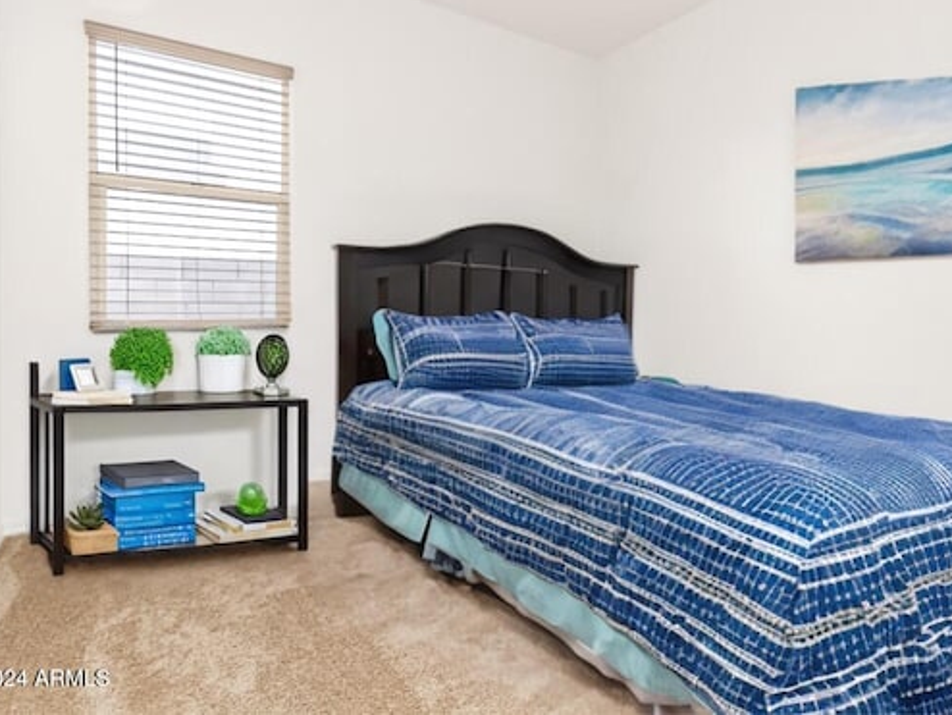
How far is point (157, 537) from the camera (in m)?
2.689
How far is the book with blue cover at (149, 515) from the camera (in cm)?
269.1
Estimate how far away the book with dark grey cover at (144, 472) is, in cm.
278.1
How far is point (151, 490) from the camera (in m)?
2.713
